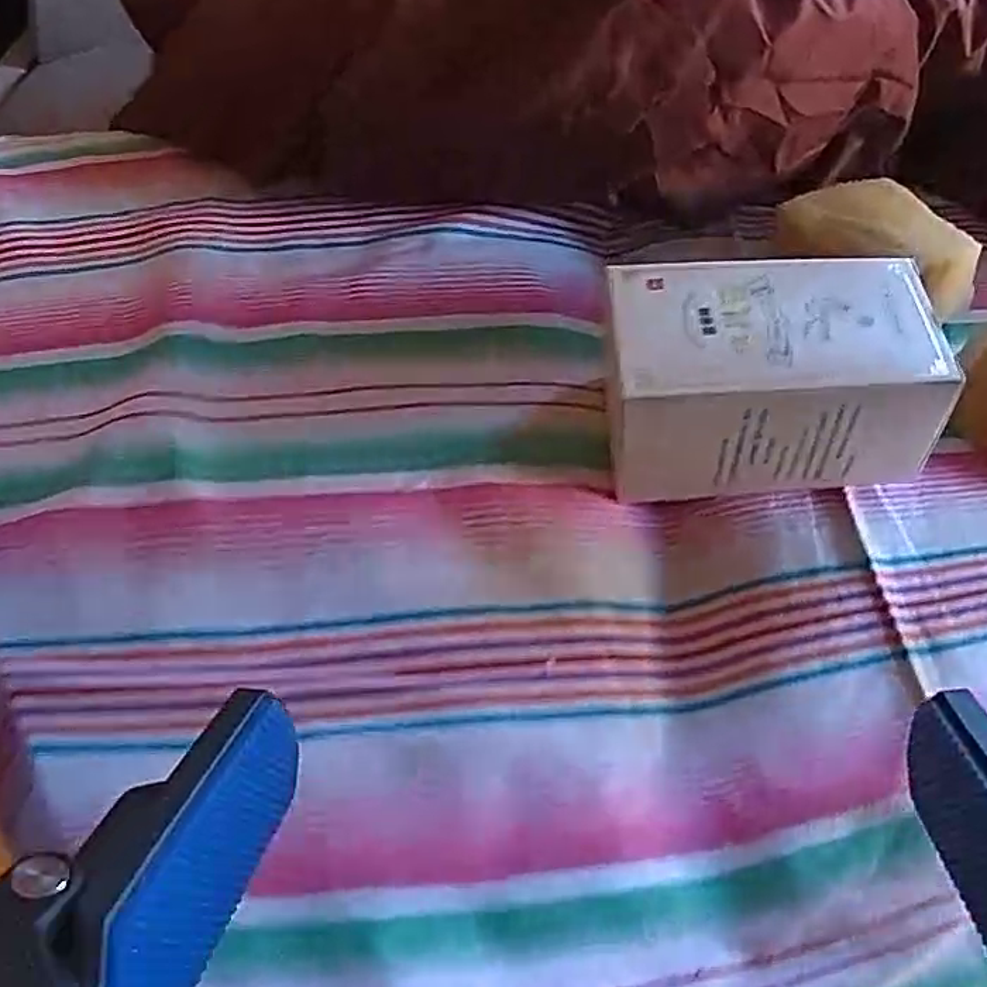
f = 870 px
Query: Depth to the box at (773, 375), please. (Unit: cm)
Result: Looks like 22.4 centimetres.
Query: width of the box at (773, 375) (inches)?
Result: About 2.6 inches, judging by the image.
